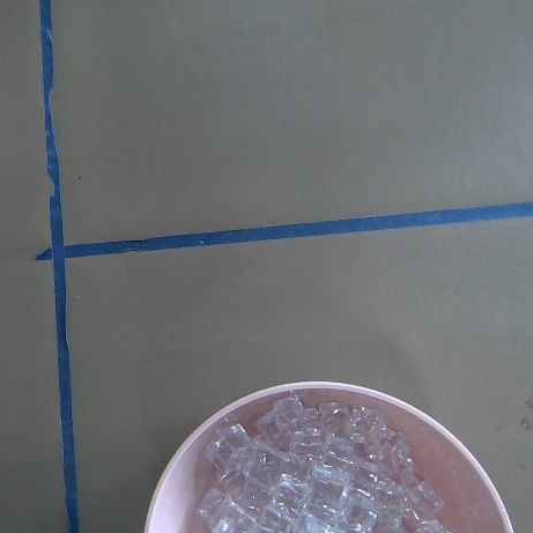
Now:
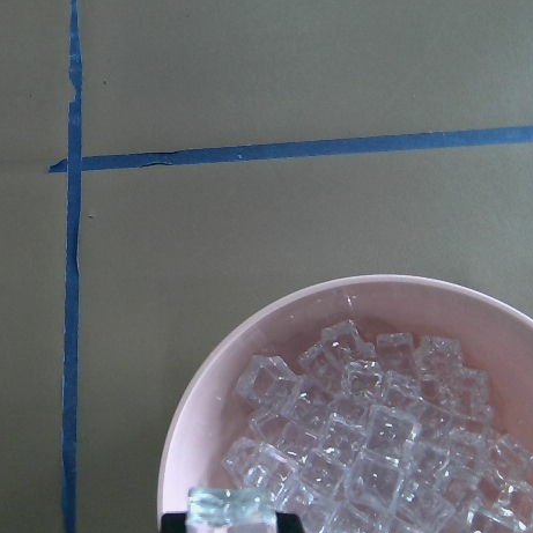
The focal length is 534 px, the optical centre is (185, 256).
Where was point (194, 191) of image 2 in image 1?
[164, 274]
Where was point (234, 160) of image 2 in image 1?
[197, 245]
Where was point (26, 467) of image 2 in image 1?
[36, 515]
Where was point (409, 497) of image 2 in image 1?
out of view
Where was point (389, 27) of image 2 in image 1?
[326, 122]
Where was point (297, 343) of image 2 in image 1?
[253, 415]
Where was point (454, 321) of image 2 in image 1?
[375, 404]
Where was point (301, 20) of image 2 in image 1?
[249, 116]
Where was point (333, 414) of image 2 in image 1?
[283, 474]
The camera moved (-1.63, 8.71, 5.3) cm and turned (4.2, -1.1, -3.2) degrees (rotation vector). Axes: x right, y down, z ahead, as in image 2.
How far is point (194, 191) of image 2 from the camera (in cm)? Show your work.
Same point in image 1: (164, 274)
Lens distortion: small
Without the rotation = (164, 274) rotated by (-4.2, 1.1, 3.2) degrees = (172, 312)
Shift in y = 312 − 191 = 121 px
Pixels from centre = 312 − 256 = 56 px
Depth = (focal length × move down − pixels from centre × move ahead) ÷ shift = (534 × 8.71 − 56 × 5.3) ÷ 121 = (4651.14 − 296.8) ÷ 121 = 4354.34 ÷ 121 = 36.0 cm
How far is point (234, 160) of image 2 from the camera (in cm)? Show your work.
Same point in image 1: (197, 245)
Lens distortion: small
Without the rotation = (197, 245) rotated by (-4.2, 1.1, 3.2) degrees = (207, 285)
Shift in y = 285 − 160 = 125 px
Pixels from centre = 285 − 256 = 29 px
Depth = (focal length × move down − pixels from centre × move ahead) ÷ shift = (534 × 8.71 − 29 × 5.3) ÷ 125 = (4651.14 − 153.7) ÷ 125 = 4497.44 ÷ 125 = 36.0 cm
